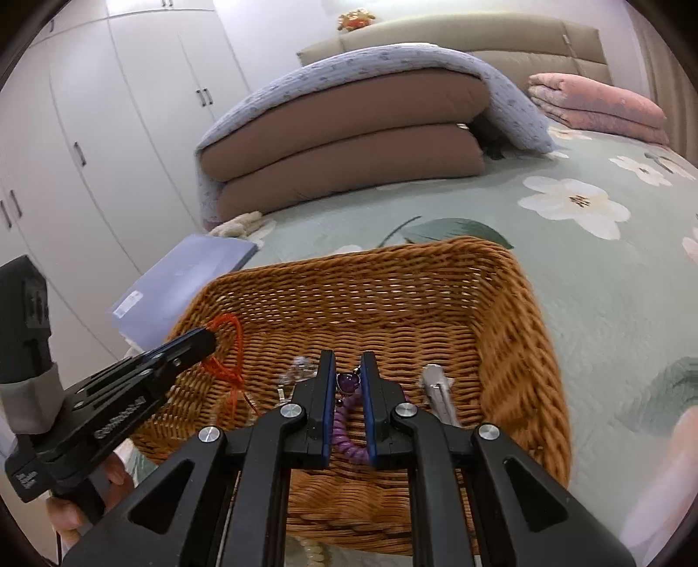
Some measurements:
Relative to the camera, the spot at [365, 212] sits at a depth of 421mm.
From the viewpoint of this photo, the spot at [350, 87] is 387mm away.
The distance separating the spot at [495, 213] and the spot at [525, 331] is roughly 254mm.
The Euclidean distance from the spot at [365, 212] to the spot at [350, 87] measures 246mm.
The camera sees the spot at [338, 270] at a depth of 215mm.
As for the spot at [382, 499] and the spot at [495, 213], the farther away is the spot at [495, 213].
